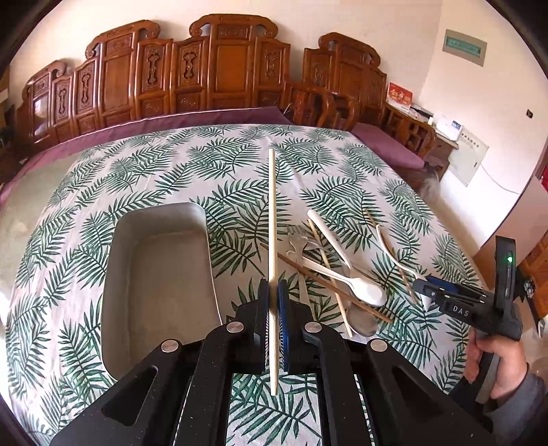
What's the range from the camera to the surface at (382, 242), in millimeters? It's 331 mm away.
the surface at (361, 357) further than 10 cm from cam no
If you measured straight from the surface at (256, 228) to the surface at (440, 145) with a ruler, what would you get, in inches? Roughly 64.1 in in a straight line.
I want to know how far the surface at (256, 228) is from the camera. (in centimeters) Estimated at 31.3 cm.
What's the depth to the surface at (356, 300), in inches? Depth: 9.7 in.
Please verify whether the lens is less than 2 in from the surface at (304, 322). no
